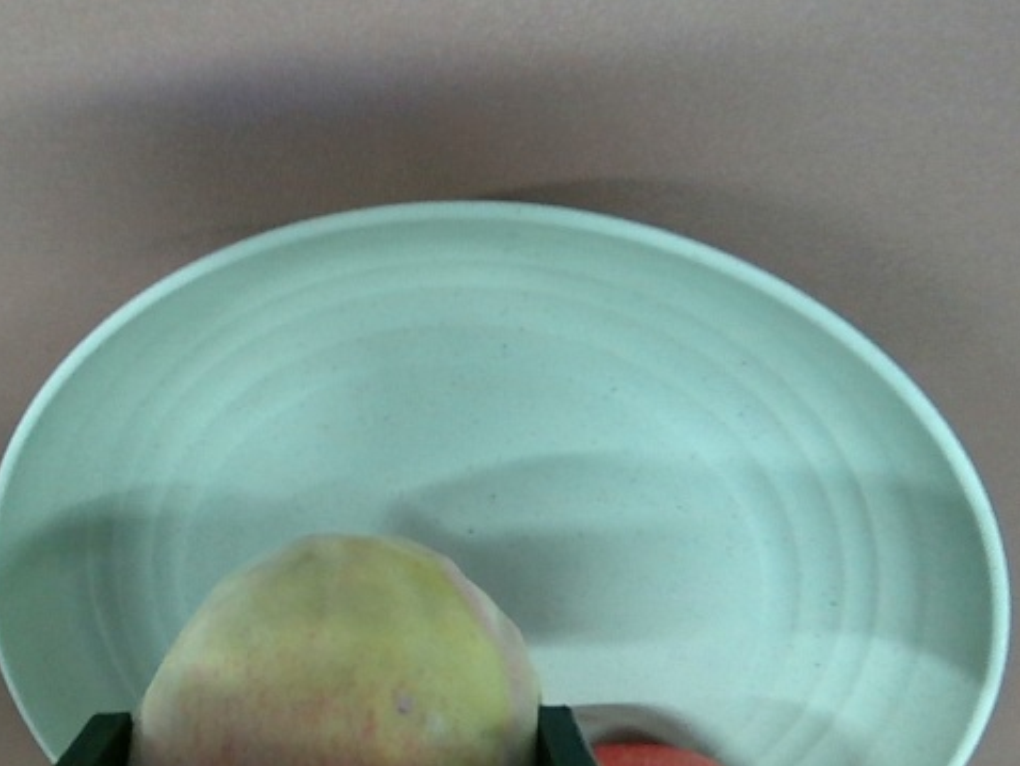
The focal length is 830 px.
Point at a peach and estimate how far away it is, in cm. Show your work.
Location: (333, 747)
Edges: (131, 753), (532, 753)
Span in the image = 532 - 131 = 401 px
Real span ~ 6.8 cm
Distance from the camera = focal length * real span / span in the image = 830 * 6.8 / 401 = 14.1 cm
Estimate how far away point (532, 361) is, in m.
0.167
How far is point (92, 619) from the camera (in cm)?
20.8
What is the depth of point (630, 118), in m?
0.148
